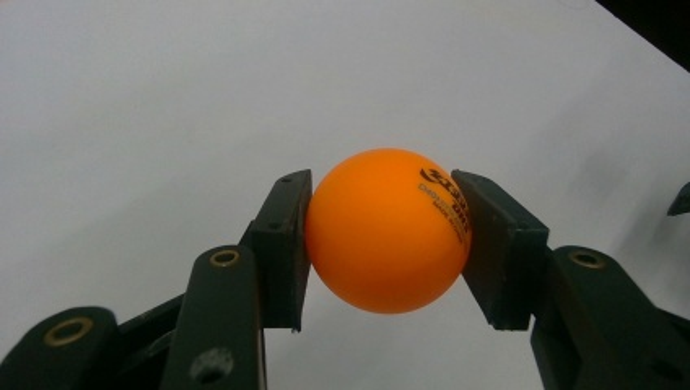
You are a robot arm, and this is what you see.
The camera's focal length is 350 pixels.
To fit around the orange ball, the fingers should spread 4.2 centimeters.
The orange ball sits 8.0 centimeters from the camera.
